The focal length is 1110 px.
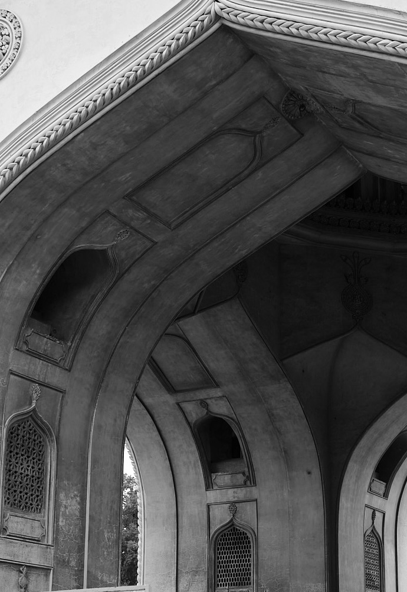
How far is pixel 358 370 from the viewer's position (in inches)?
645

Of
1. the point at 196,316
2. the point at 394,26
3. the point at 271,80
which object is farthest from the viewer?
the point at 196,316

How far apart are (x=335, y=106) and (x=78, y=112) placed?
84.5 inches

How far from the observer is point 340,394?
1649 centimetres

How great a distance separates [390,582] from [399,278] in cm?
468

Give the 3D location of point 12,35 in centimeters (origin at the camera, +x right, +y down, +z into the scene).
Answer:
(-157, -215, 935)

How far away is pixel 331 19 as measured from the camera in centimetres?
797

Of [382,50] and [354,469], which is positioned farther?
[354,469]

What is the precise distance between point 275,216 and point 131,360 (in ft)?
6.84

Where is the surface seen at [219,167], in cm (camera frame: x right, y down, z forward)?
(14, -115, 998)

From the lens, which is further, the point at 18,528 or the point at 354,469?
the point at 354,469

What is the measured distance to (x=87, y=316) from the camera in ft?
34.9

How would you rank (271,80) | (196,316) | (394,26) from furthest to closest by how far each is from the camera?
1. (196,316)
2. (271,80)
3. (394,26)

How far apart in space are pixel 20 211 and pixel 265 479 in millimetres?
7755

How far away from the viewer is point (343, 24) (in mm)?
7904

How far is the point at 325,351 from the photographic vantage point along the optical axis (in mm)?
16449

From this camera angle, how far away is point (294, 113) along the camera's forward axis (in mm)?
9668

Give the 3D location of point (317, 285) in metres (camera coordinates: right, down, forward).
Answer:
(1.71, -0.16, 16.61)

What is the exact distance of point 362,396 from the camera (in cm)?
1633

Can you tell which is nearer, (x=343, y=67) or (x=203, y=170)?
(x=343, y=67)

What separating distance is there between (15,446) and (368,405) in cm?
767

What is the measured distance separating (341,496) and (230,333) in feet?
9.55

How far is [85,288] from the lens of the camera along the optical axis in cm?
1065
